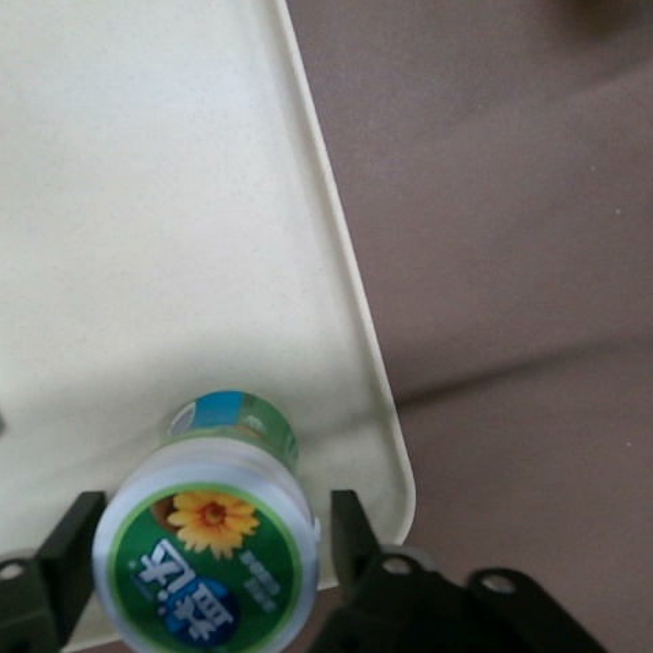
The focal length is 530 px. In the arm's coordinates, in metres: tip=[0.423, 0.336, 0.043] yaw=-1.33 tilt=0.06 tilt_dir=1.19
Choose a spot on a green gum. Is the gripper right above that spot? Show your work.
Green gum: pixel (206, 550)
Where the gripper would land: (222, 507)
Gap right in the picture ≈ 0.000 m
Gap up in the picture ≈ 0.005 m, after correcting for the viewing angle (in raw pixels, the point is below the landing spot)
Picture right, in the arm's axes = (cos(yaw), sin(yaw)) = (cos(-1.33), sin(-1.33)) = (0.238, -0.971)
Picture up, in the arm's axes = (-sin(yaw), cos(yaw)) = (0.971, 0.238)
Move = gap right × picture right + gap up × picture up = 0.000 × (0.238, -0.971) + 0.005 × (0.971, 0.238) = (0.005, 0.001) m
Goal = tip + move = (0.423, 0.336) + (0.005, 0.001) = (0.428, 0.337) m
Distance to move = √(0.005² + 0.001²) = 0.005 m
Lined up (within 0.02 m)? 0.005 < 0.02, so yes
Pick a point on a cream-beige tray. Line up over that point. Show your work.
Cream-beige tray: pixel (154, 202)
Where the gripper would land: (222, 507)
Gap right in the picture ≈ -0.030 m
Gap up in the picture ≈ 0.096 m
Picture right, in the arm's axes = (cos(yaw), sin(yaw)) = (cos(-1.33), sin(-1.33)) = (0.238, -0.971)
Picture up, in the arm's axes = (-sin(yaw), cos(yaw)) = (0.971, 0.238)
Move = gap right × picture right + gap up × picture up = -0.030 × (0.238, -0.971) + 0.096 × (0.971, 0.238) = (0.086, 0.052) m
Goal = tip + move = (0.423, 0.336) + (0.086, 0.052) = (0.509, 0.388) m
Distance to move = √(0.086² + 0.052²) = 0.100 m
Lined up before moving (within 0.02 m)? 0.100 ≥ 0.02, so no
